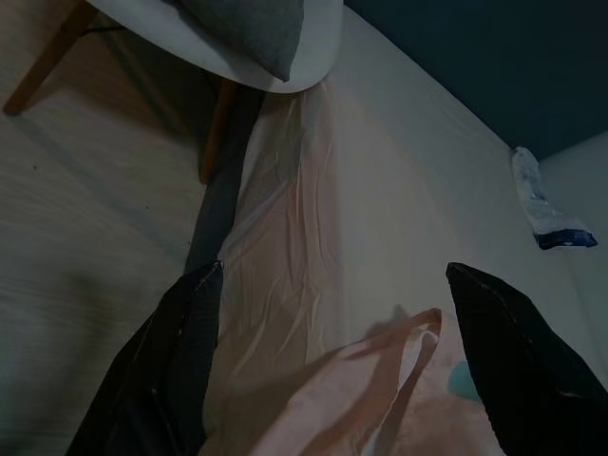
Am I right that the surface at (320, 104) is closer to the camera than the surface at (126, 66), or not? Yes
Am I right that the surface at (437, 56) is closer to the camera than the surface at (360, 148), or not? No
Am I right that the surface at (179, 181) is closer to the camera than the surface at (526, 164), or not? Yes
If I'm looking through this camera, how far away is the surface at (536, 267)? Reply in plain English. That's 892 mm.
